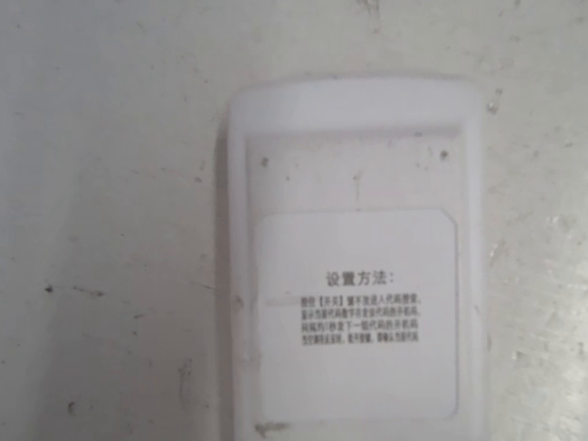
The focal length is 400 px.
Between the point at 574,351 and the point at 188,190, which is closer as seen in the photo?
the point at 574,351

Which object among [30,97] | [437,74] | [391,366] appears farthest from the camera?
[30,97]

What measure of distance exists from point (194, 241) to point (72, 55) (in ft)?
0.18

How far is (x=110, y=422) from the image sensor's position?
105 millimetres

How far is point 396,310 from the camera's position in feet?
0.25

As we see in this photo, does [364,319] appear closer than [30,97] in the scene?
Yes

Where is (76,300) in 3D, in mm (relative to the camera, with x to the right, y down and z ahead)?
(-56, 21, 110)

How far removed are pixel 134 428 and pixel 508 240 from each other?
0.341ft

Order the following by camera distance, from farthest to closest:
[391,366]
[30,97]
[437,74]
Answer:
[30,97], [437,74], [391,366]

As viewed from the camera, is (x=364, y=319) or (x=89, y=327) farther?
(x=89, y=327)

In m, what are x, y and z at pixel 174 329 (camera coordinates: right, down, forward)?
(-0.030, 0.027, 0.103)

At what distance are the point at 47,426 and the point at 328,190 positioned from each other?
9.7cm

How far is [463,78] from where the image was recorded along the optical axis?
0.09m

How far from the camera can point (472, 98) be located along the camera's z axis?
0.08 metres

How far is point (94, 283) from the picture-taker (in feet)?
0.36

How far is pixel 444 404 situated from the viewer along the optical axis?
0.07 meters

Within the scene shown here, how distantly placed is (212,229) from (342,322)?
0.04 m

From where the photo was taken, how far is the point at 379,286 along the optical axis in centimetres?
7.6

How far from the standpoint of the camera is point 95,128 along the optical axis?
0.11m

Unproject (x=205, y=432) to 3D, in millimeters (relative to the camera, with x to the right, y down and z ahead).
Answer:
(-22, 51, 99)

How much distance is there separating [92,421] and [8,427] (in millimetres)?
25

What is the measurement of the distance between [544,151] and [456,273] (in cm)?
3.8

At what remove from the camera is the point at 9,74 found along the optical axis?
4.74 inches
